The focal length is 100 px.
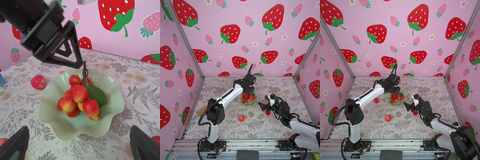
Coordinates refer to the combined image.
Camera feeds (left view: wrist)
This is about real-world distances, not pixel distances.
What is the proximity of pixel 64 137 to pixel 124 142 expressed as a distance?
0.142 m

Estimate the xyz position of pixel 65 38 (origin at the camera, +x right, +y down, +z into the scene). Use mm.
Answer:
(-22, -58, 149)

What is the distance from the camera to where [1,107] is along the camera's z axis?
380mm

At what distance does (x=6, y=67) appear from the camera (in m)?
0.656

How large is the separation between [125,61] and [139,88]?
0.556 ft

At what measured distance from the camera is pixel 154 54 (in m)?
0.451

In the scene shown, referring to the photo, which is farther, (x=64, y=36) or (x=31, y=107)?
(x=31, y=107)

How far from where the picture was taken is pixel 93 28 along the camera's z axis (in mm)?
581

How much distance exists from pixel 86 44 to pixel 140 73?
38.0 centimetres

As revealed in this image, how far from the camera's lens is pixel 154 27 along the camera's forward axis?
40.2cm

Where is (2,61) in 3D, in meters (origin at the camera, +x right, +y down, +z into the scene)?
(-0.479, -0.107, 0.630)

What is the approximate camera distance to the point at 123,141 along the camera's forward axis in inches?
9.80

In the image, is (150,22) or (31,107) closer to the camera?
(31,107)

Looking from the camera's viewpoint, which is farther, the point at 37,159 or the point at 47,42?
the point at 37,159

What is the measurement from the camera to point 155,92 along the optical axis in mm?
333

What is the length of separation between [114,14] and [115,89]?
0.371m

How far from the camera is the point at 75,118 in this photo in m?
0.302
